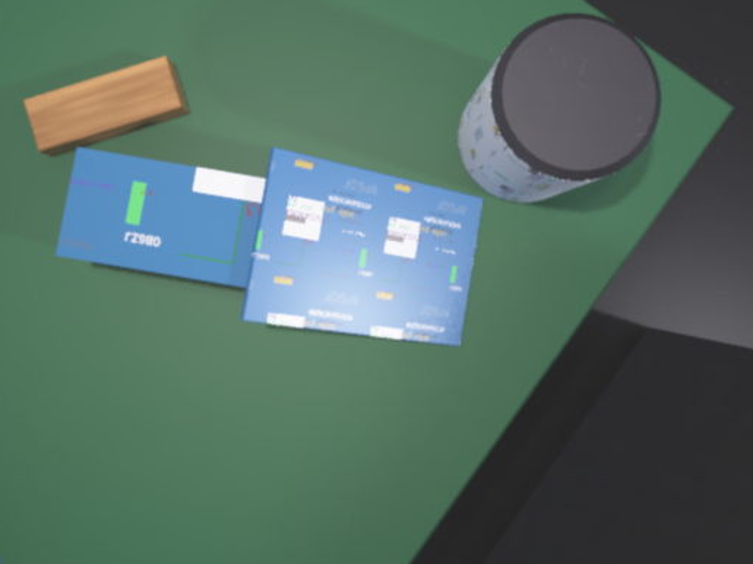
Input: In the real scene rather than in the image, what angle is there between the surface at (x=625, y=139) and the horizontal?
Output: 0°
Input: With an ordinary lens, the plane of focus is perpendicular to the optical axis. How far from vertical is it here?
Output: 88°
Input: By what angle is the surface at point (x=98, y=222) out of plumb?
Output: 90°
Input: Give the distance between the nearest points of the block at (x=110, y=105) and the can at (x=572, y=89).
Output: 15.5 centimeters
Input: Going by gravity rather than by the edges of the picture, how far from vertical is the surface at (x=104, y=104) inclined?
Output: 90°
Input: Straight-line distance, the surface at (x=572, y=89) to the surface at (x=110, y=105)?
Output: 24.6 centimeters
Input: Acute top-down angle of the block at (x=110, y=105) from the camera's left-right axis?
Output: 18°
